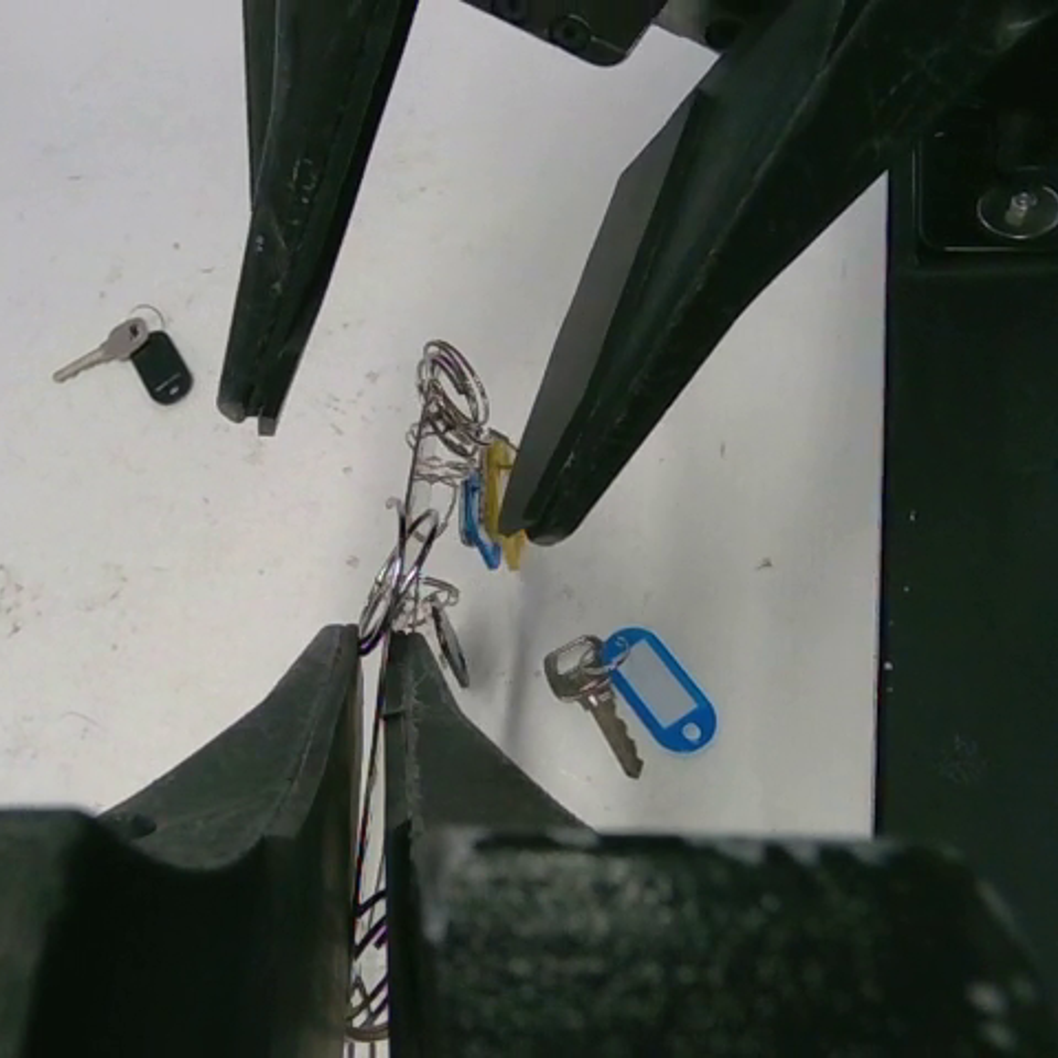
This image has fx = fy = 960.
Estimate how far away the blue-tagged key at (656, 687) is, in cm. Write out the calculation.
Physical size ≈ 4.7 cm
Edges: (614, 636), (703, 745)
Size in the image = √((703 - 614)² + (745 - 636)²) = 141 px
Distance from the camera = focal length · physical size / size in the image = 960 · 4.7 / 141 = 32.0 cm
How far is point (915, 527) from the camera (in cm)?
33.2
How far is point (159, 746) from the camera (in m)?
0.368
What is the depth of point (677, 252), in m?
0.113
